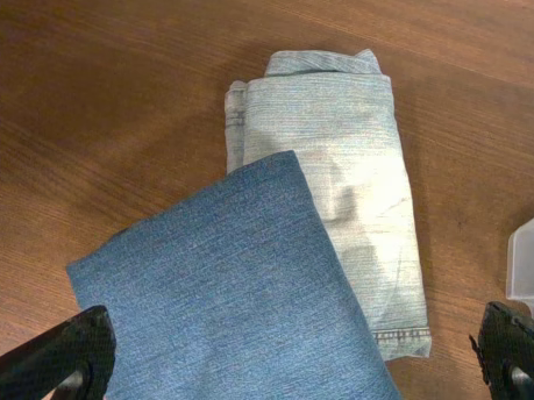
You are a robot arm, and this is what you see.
Can you tell me the distance from the gripper's fingers to the denim at (218,281), in cm?
Answer: 14.5 centimeters.
